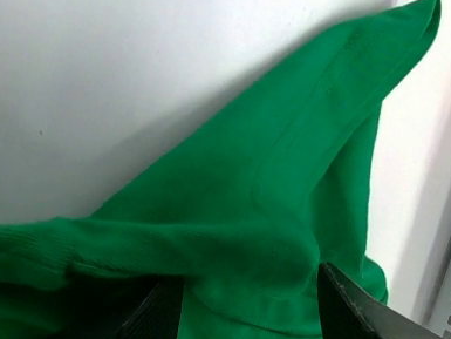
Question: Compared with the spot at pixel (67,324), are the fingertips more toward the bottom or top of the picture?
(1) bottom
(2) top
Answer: 2

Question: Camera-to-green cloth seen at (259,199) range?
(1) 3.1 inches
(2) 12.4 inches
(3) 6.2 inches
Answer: 3

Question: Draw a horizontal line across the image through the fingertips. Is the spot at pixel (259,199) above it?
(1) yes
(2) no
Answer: 1

